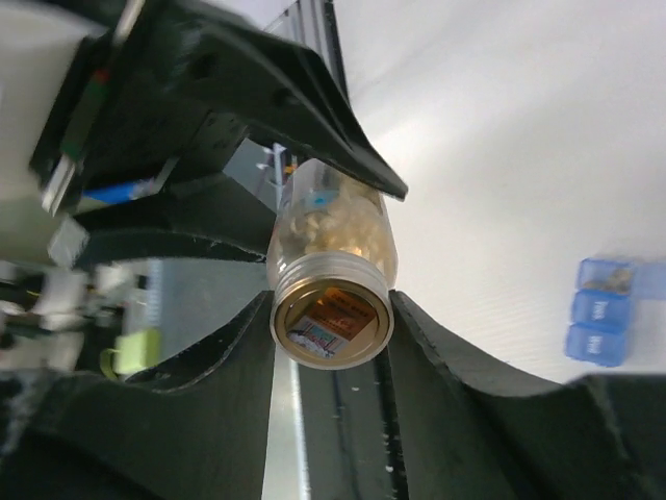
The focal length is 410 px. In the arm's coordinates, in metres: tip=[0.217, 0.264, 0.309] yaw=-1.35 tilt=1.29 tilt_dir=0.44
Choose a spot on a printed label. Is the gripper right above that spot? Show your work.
Printed label: pixel (336, 318)
Where the gripper would land: (331, 291)
Offset right in the picture ≈ 0.012 m
Offset up in the picture ≈ -0.013 m
Picture right, in the arm's axes = (cos(yaw), sin(yaw)) = (cos(-1.35), sin(-1.35)) = (0.219, -0.976)
Picture up, in the arm's axes = (-sin(yaw), cos(yaw)) = (0.976, 0.219)
Move = offset right × picture right + offset up × picture up = 0.012 × (0.219, -0.976) + (-0.013) × (0.976, 0.219) = (-0.010, -0.015) m
New position = tip + move = (0.217, 0.264) + (-0.010, -0.015) = (0.207, 0.249) m
Length of the move = √((-0.010)² + (-0.015)²) = 0.018 m
Lined up (within 0.02 m)? 0.018 < 0.02, so yes
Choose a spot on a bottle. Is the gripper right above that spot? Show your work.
Bottle: pixel (331, 263)
Where the gripper would land: (331, 291)
Offset right in the picture ≈ 0.016 m
Offset up in the picture ≈ 0.003 m
Picture right, in the arm's axes = (cos(yaw), sin(yaw)) = (cos(-1.35), sin(-1.35)) = (0.219, -0.976)
Picture up, in the arm's axes = (-sin(yaw), cos(yaw)) = (0.976, 0.219)
Move = offset right × picture right + offset up × picture up = 0.016 × (0.219, -0.976) + 0.003 × (0.976, 0.219) = (0.006, -0.015) m
New position = tip + move = (0.217, 0.264) + (0.006, -0.015) = (0.223, 0.249) m
Length of the move = √(0.006² + (-0.015)²) = 0.016 m
Lined up (within 0.02 m)? 0.016 < 0.02, so yes
